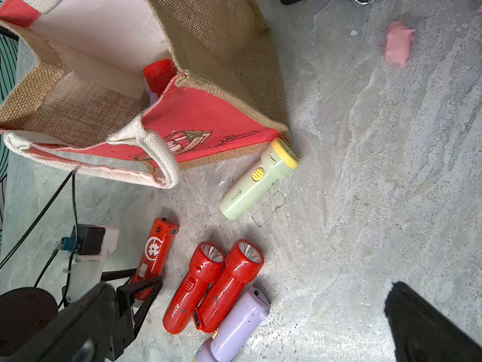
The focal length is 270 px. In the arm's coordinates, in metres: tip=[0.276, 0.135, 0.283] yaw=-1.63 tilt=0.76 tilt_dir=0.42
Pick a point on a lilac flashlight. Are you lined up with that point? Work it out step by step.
Lilac flashlight: at (222, 346)
Where the gripper would land, going straight down: (333, 229)
Offset right in the image ≈ -0.138 m
Offset up in the image ≈ -0.136 m
Image right, in the arm's axes = (cos(yaw), sin(yaw)) = (cos(-1.63), sin(-1.63)) = (-0.059, -0.998)
Image up, in the arm's axes = (-sin(yaw), cos(yaw)) = (0.998, -0.059)
Move = offset right × image right + offset up × image up = -0.138 × (-0.059, -0.998) + (-0.136) × (0.998, -0.059) = (-0.128, 0.146) m
Goal = tip + move = (0.276, 0.135) + (-0.128, 0.146) = (0.148, 0.281) m
Distance to move = √((-0.128)² + 0.146²) = 0.194 m
Lined up (within 0.02 m)? 0.194 ≥ 0.02, so no
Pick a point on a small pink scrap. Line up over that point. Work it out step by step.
Small pink scrap: at (401, 38)
Where the gripper would land, going straight down: (333, 229)
Offset right in the image ≈ 0.091 m
Offset up in the image ≈ 0.208 m
Image right, in the arm's axes = (cos(yaw), sin(yaw)) = (cos(-1.63), sin(-1.63)) = (-0.059, -0.998)
Image up, in the arm's axes = (-sin(yaw), cos(yaw)) = (0.998, -0.059)
Move = offset right × image right + offset up × image up = 0.091 × (-0.059, -0.998) + 0.208 × (0.998, -0.059) = (0.202, -0.103) m
Goal = tip + move = (0.276, 0.135) + (0.202, -0.103) = (0.478, 0.032) m
Distance to move = √(0.202² + (-0.103)²) = 0.227 m
Lined up already (within 0.02 m)? 0.227 ≥ 0.02, so no
